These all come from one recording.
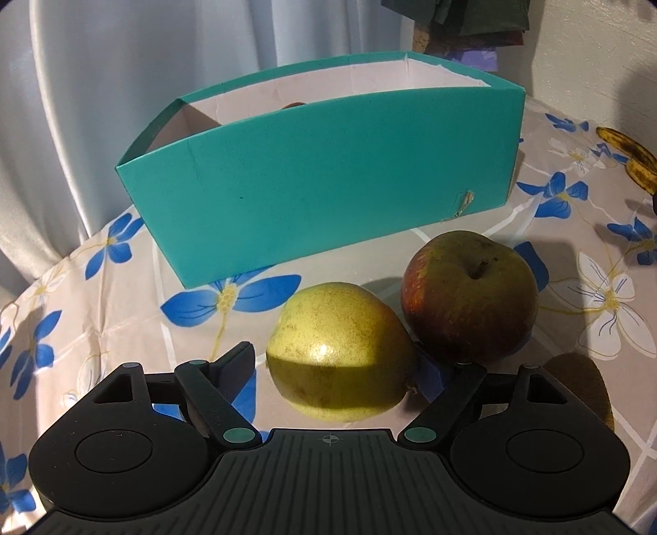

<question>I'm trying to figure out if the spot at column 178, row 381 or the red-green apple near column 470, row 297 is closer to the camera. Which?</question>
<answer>the spot at column 178, row 381</answer>
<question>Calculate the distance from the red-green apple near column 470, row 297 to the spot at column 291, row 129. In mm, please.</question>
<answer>approximately 123mm</answer>
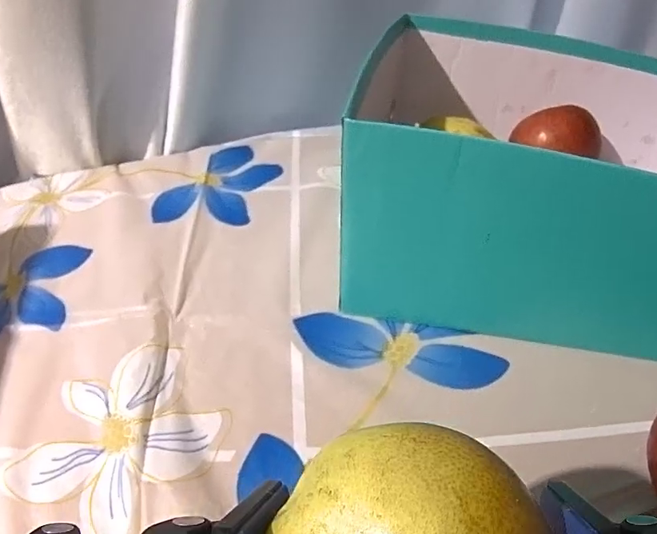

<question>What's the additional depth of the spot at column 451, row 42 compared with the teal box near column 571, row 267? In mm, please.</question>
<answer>approximately 143mm</answer>
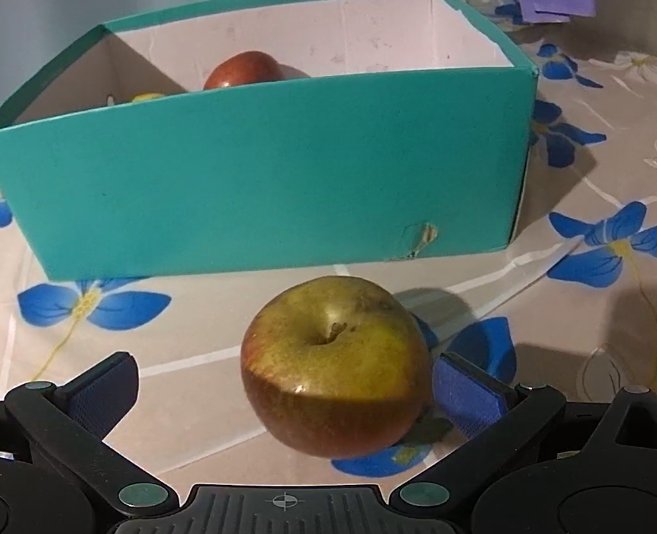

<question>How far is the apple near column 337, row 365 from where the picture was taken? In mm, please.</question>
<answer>approximately 148mm</answer>
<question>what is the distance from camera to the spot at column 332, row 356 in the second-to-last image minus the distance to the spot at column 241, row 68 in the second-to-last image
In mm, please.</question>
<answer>approximately -144mm</answer>
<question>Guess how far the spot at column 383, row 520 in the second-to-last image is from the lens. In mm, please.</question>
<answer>approximately 98mm</answer>
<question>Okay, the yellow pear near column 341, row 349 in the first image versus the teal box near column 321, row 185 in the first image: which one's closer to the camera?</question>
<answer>the yellow pear</answer>
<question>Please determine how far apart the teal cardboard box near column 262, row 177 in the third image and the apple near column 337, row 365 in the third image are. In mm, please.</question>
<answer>approximately 105mm</answer>
